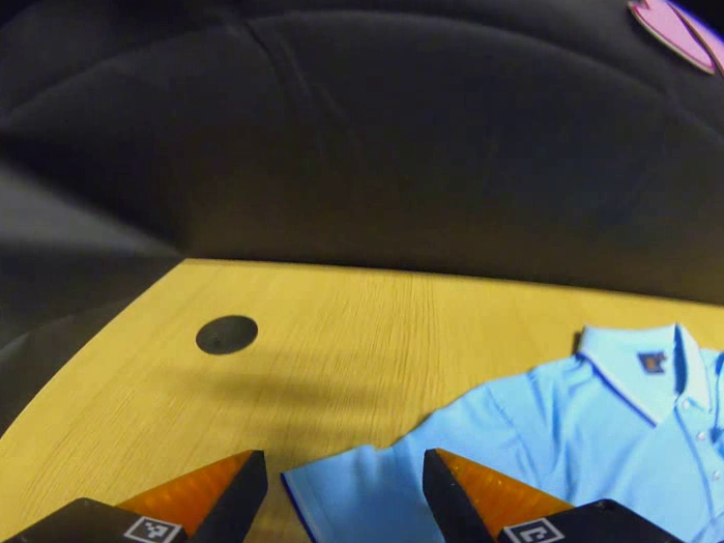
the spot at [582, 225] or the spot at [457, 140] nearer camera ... The spot at [457, 140].
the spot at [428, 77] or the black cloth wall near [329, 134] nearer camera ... The spot at [428, 77].
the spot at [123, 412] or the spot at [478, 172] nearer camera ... The spot at [123, 412].
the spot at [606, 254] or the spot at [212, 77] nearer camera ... The spot at [212, 77].
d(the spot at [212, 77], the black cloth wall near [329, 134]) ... 104 millimetres.
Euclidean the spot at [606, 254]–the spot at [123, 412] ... 433 millimetres.
